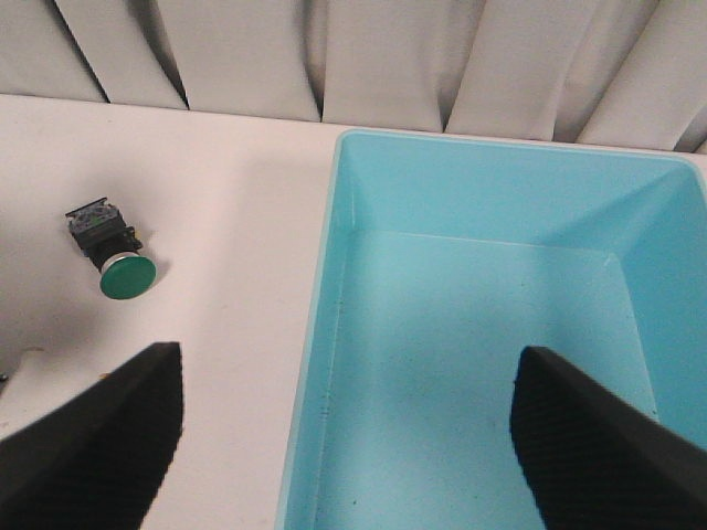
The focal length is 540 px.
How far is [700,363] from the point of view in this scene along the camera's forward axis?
12.72 inches

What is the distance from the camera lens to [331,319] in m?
0.369

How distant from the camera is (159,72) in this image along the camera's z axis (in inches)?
18.96

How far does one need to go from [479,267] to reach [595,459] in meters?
0.347

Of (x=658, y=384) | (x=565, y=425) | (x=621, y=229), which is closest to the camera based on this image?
(x=565, y=425)

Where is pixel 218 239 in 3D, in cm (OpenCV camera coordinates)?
(-10.7, -1.1, 44.0)

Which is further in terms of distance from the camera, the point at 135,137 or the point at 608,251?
the point at 135,137

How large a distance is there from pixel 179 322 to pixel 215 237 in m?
0.079

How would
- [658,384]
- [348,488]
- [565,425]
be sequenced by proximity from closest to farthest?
[565,425]
[348,488]
[658,384]

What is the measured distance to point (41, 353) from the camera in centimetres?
37.9

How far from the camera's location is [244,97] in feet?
1.630

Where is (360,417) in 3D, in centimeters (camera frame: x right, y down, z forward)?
(0.7, 10.8, 35.6)

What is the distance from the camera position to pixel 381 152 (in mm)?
375

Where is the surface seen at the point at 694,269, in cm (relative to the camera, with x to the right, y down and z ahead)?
(21.3, 1.1, 33.9)

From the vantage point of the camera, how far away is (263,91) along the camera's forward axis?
0.487m

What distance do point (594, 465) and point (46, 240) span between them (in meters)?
0.446

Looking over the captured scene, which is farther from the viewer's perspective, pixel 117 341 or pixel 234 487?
pixel 117 341

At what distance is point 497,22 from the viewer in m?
0.399

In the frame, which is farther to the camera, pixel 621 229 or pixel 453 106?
pixel 453 106

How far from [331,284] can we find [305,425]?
0.343 feet

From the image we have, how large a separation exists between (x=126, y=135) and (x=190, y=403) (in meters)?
0.268

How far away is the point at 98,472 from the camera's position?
0.264 ft

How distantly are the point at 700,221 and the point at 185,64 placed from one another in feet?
1.330
